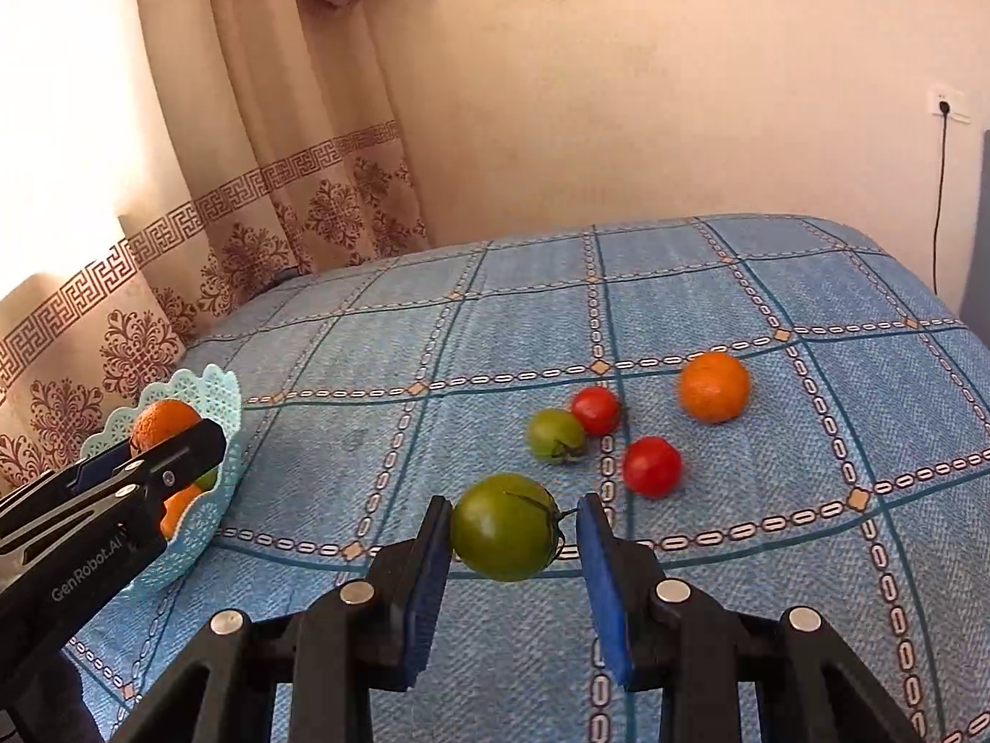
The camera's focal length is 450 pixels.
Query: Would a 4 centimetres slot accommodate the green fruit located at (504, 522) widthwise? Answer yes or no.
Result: yes
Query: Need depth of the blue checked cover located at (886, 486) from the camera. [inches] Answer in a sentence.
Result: The depth of the blue checked cover located at (886, 486) is 6 inches.
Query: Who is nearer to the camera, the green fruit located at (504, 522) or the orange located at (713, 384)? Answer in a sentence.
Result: The nearer to the camera, of the green fruit located at (504, 522) and the orange located at (713, 384), is the green fruit.
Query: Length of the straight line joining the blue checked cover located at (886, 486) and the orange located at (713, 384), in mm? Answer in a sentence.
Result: The blue checked cover located at (886, 486) and the orange located at (713, 384) are 107 millimetres apart.
